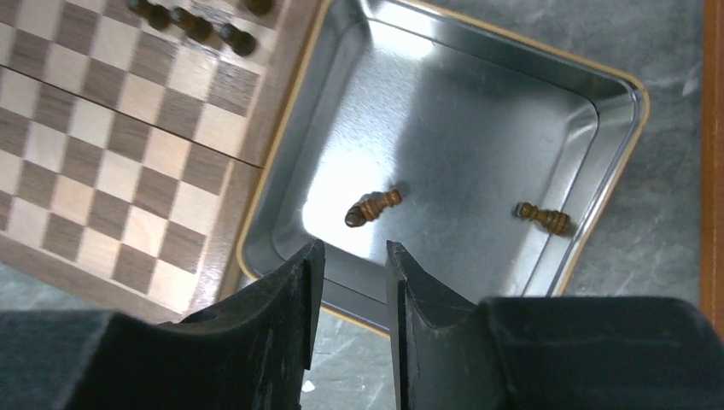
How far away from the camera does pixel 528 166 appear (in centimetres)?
24.8

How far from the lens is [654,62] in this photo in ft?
0.772

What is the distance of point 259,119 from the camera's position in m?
0.245

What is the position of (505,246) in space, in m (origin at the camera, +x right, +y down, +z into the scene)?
(0.094, 0.030, 0.255)

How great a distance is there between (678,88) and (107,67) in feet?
1.254

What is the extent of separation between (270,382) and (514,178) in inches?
8.63

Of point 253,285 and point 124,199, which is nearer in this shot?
point 253,285

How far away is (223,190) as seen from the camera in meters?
0.253

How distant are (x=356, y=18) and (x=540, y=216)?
0.175 meters

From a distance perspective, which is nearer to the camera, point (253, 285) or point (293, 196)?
point (253, 285)

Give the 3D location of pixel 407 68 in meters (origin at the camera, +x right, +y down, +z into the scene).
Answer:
(0.026, -0.091, 0.251)

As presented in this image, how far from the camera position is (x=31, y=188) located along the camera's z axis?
273 mm

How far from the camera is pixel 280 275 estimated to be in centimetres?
10.5

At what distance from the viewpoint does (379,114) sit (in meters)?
0.257

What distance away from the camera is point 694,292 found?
0.244 m

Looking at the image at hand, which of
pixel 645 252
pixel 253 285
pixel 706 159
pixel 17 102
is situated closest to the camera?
pixel 253 285

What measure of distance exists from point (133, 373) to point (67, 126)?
1.008 feet
